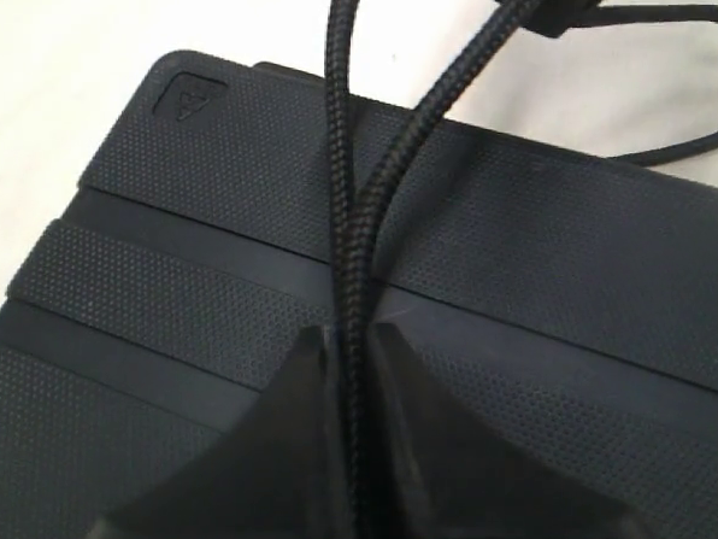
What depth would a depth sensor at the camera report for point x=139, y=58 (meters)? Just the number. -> 0.266
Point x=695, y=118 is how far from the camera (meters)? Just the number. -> 0.232
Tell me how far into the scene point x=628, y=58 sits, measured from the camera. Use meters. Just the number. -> 0.242
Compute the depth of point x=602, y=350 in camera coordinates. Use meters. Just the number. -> 0.124
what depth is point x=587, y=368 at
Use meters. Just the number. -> 0.123
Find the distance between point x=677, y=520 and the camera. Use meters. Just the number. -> 0.113
